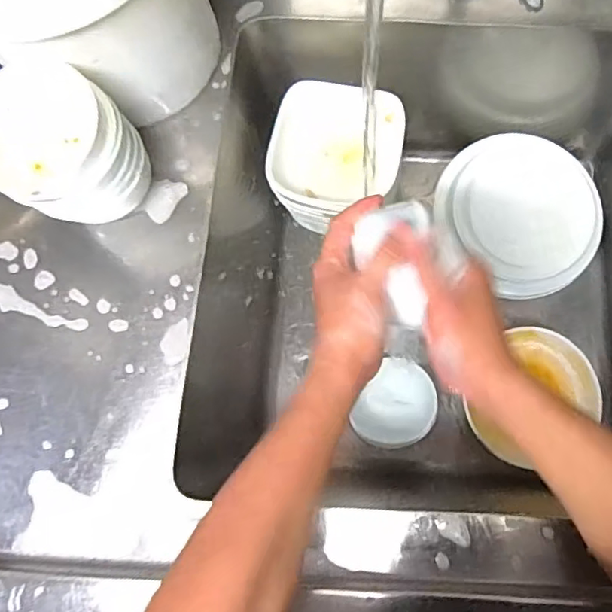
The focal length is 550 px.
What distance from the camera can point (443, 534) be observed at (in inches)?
18.23

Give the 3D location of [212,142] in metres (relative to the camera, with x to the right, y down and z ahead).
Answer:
(-0.091, -0.169, 0.572)

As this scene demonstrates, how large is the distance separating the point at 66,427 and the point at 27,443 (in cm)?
3.4

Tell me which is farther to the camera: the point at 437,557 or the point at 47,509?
the point at 47,509

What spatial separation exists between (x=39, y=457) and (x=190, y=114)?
0.342 meters

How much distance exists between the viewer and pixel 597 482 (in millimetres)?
347

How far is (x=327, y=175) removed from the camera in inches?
26.62

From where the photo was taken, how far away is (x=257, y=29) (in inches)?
23.83

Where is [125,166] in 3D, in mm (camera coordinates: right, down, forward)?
(-150, -123, 497)

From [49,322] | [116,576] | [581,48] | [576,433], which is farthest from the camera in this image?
[581,48]

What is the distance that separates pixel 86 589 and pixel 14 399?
0.173m

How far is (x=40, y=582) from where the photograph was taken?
0.486 metres

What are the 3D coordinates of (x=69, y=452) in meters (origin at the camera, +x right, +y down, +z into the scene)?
(-0.194, 0.120, 0.530)

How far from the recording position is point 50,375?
54.5 cm

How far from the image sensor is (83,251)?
56.4 cm

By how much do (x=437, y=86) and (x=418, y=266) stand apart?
534mm

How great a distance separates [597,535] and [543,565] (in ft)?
0.335

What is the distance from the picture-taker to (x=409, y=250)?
39.6 cm

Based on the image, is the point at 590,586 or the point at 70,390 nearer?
the point at 590,586

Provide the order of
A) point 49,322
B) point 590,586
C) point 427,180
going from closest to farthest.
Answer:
point 590,586 → point 49,322 → point 427,180

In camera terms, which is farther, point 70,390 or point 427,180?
point 427,180

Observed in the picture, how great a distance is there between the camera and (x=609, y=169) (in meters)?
0.725

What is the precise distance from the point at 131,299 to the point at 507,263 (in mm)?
451
